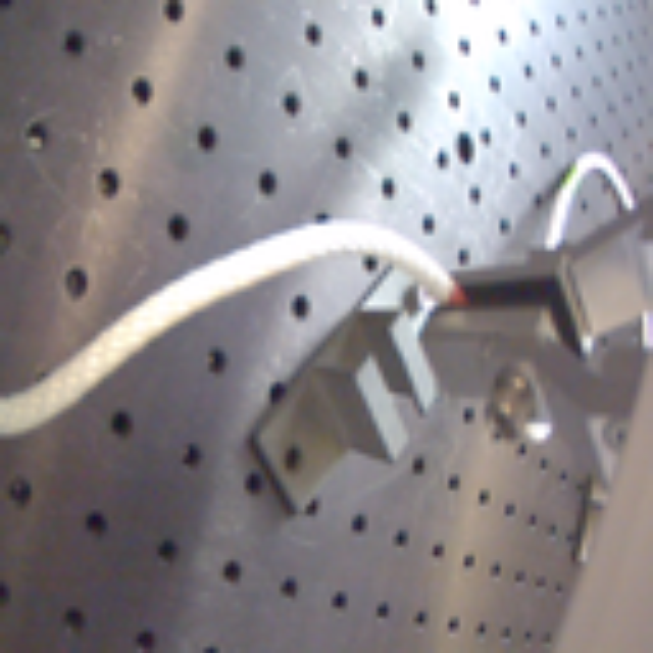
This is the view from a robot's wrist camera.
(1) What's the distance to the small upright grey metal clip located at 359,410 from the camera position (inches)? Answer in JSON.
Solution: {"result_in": 6.8}
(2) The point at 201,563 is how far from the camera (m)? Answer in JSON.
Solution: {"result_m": 0.165}
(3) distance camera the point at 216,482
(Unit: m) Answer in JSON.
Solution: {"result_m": 0.169}
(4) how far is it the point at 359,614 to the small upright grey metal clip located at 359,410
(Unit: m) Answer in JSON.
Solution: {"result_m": 0.074}
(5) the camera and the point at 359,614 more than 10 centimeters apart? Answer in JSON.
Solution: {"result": true}
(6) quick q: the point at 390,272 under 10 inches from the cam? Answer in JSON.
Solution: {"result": true}
